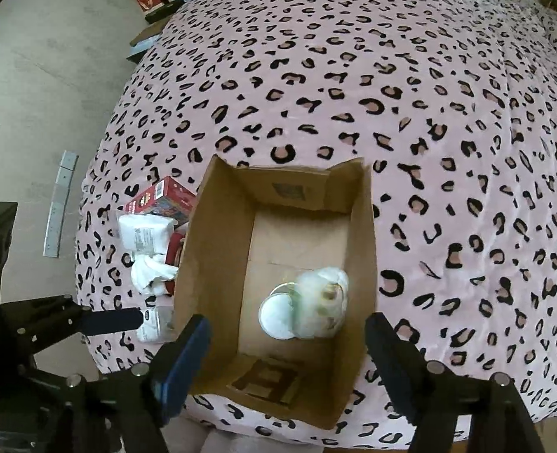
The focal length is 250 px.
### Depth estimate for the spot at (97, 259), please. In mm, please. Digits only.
415

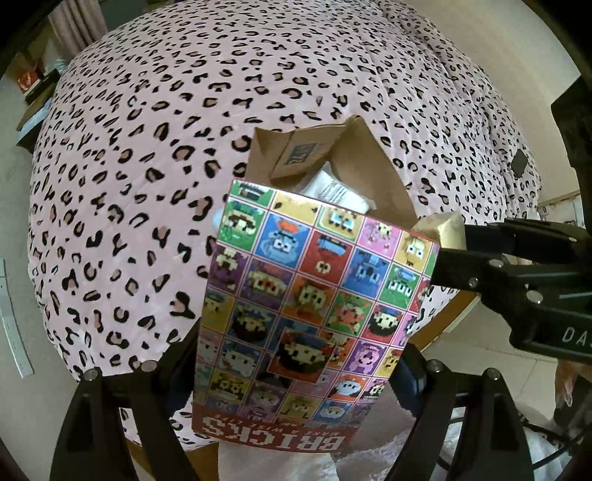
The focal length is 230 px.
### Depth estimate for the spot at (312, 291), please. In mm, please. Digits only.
74

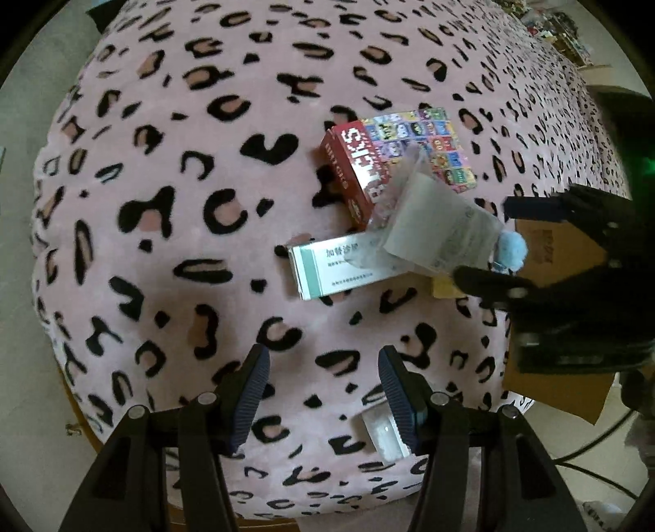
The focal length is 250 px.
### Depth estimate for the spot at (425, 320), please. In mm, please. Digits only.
222

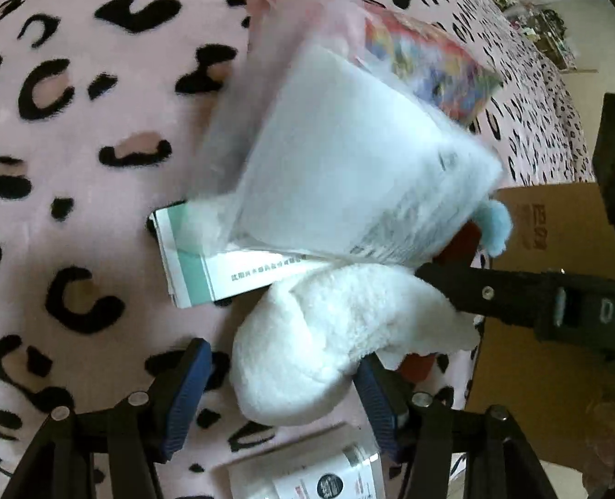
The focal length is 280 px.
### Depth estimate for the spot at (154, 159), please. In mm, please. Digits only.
110

